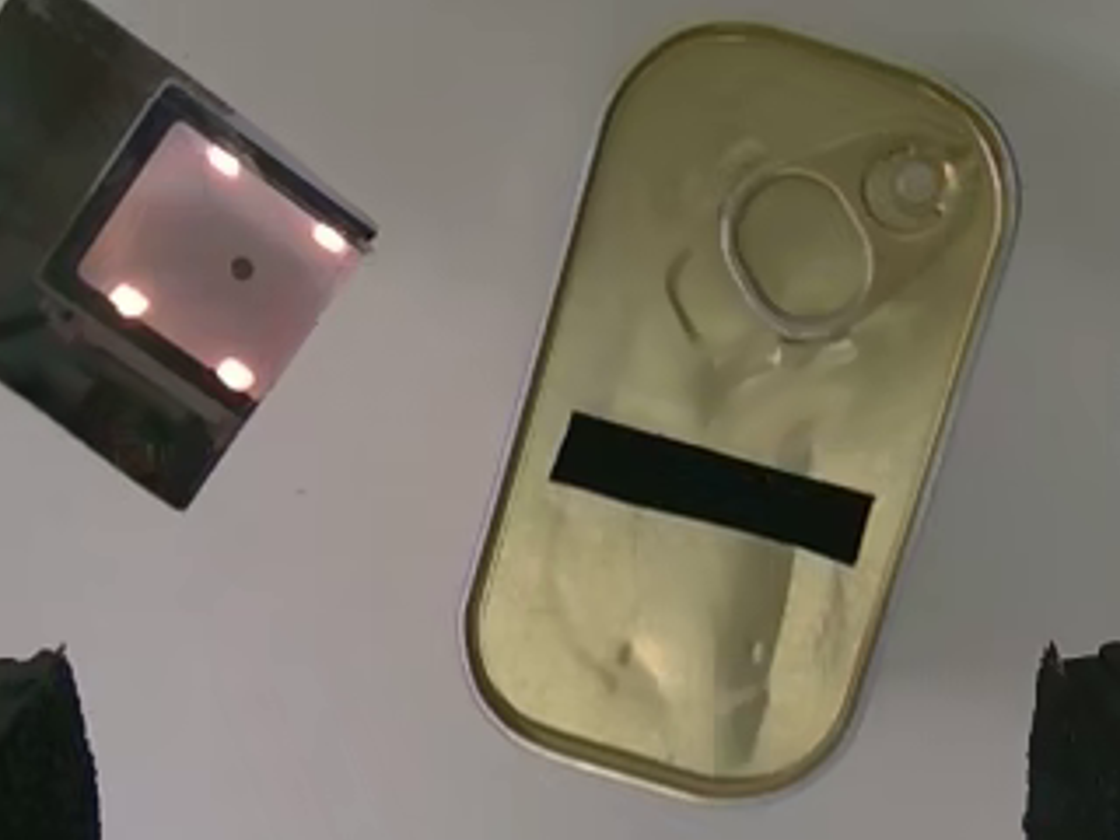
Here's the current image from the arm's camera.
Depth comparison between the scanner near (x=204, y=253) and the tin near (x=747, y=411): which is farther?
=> The scanner
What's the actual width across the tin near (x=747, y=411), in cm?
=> 5.5 cm
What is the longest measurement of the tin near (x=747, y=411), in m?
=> 0.100 m
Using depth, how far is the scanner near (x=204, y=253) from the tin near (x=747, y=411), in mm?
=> 102 mm
